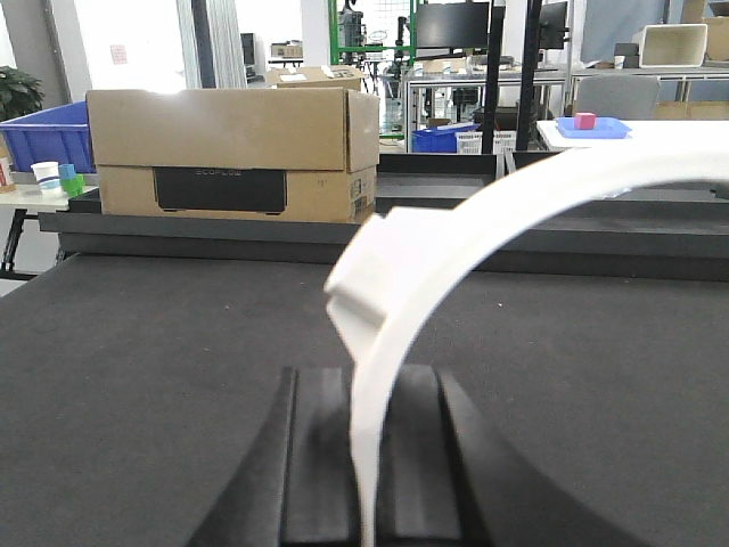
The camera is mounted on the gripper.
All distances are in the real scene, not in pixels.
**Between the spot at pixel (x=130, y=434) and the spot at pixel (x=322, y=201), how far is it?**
19.2 in

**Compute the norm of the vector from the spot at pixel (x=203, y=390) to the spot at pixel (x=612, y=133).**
67.8 in

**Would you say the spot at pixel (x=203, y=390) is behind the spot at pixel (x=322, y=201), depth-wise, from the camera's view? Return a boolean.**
false

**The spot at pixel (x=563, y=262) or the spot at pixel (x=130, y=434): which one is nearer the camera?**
the spot at pixel (x=130, y=434)

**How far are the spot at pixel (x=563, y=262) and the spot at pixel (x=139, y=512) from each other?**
26.5 in

